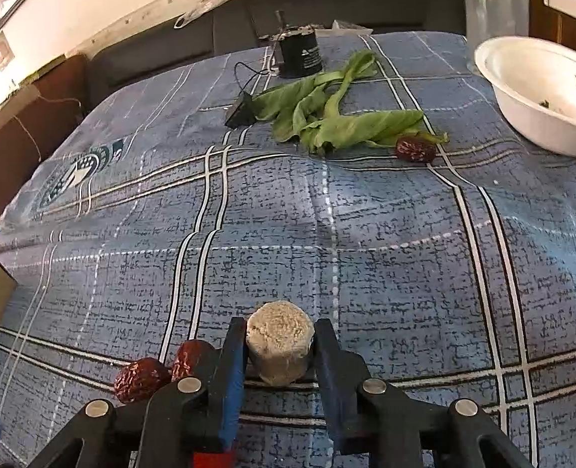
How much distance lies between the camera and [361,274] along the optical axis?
14.1 centimetres

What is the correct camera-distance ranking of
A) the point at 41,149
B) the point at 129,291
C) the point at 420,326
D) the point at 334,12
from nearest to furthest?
the point at 420,326
the point at 129,291
the point at 334,12
the point at 41,149

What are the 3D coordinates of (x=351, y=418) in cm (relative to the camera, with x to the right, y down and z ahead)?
(1.6, 4.6, 6.6)

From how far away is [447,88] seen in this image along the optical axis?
0.817 feet

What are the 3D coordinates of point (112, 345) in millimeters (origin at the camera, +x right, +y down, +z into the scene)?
(-98, 62, 143)

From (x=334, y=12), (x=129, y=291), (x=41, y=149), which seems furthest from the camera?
(x=41, y=149)

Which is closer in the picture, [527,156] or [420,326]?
[420,326]

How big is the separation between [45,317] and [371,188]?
0.788 feet

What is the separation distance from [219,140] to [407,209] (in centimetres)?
17.8

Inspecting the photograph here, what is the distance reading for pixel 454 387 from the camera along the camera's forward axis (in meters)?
0.10

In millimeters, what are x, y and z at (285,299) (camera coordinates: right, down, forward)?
(-1, 31, 142)

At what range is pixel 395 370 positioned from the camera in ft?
0.36

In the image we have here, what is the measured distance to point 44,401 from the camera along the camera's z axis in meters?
0.12

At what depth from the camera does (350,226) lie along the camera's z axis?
0.16m

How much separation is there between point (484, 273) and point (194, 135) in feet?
0.87

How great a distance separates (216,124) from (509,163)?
25.8 centimetres

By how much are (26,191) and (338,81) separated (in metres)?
0.45

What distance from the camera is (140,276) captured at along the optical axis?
169 mm

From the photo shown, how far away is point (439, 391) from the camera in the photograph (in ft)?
0.32

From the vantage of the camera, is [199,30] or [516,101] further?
[199,30]

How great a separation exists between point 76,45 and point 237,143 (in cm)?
194.3

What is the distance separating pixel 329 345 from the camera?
0.10 metres

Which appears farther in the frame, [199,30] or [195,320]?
[199,30]
